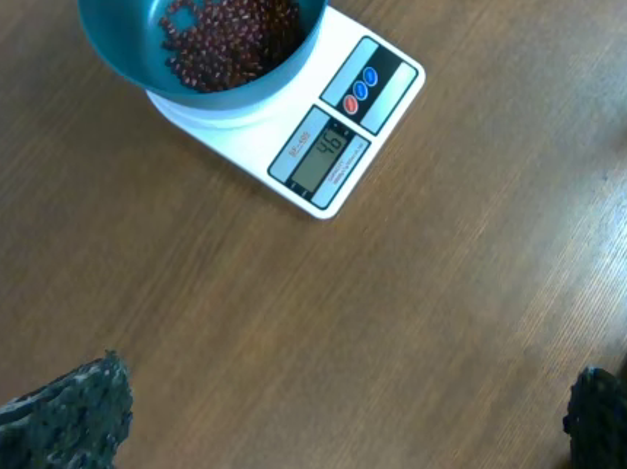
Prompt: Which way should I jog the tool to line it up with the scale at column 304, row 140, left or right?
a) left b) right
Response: a) left

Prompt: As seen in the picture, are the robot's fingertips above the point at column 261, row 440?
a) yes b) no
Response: a) yes

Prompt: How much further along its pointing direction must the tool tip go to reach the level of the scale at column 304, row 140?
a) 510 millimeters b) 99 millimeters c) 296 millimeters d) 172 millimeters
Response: c) 296 millimeters

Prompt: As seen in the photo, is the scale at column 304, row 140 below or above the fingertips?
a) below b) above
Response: b) above

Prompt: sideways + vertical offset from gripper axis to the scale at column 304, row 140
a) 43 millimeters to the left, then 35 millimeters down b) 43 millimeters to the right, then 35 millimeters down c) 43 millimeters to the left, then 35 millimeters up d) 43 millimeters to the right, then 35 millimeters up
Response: a) 43 millimeters to the left, then 35 millimeters down

